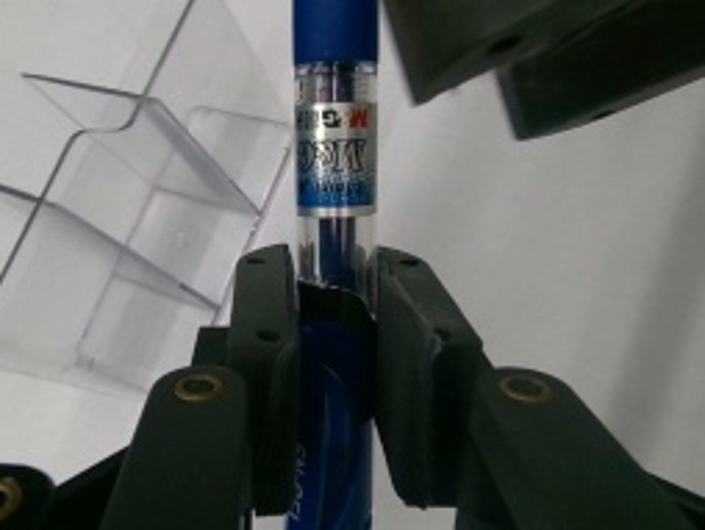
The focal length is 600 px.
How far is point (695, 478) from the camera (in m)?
0.17
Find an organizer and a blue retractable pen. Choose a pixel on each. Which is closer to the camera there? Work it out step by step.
Organizer: at (51, 273), depth ≈ 15.5 cm
Blue retractable pen: at (337, 37), depth ≈ 8.9 cm
Compare the depths: 8.9 < 15.5
Answer: blue retractable pen
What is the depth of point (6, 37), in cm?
18.8
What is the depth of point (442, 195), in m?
0.22
